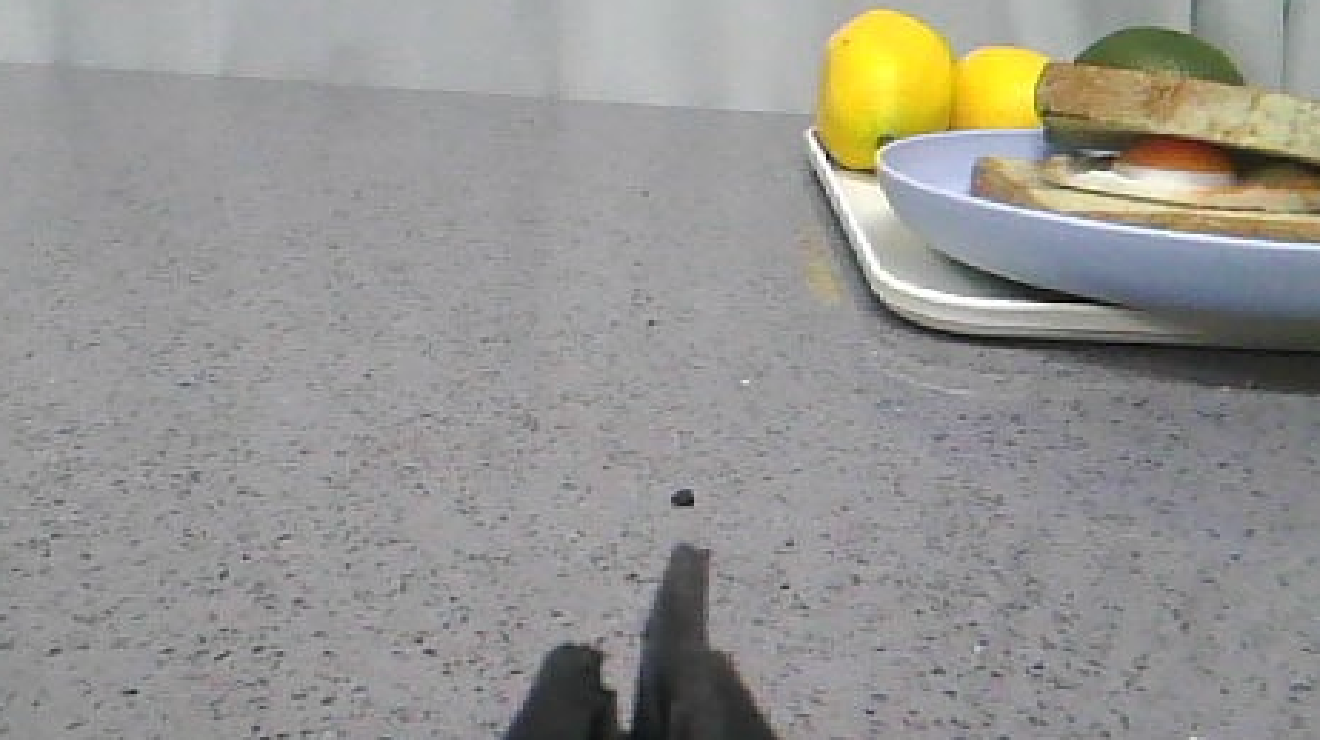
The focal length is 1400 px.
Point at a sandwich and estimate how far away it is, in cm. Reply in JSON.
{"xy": [1158, 150], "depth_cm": 49.8}
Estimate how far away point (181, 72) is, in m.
0.752
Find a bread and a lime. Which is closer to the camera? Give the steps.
Bread: pixel (1095, 107), depth ≈ 48.7 cm
Lime: pixel (1167, 50), depth ≈ 62.9 cm
Depths: 48.7 < 62.9
Answer: bread
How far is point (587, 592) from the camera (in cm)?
29.5
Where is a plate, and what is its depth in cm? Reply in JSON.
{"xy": [1141, 272], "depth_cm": 41.8}
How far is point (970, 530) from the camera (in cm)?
33.3
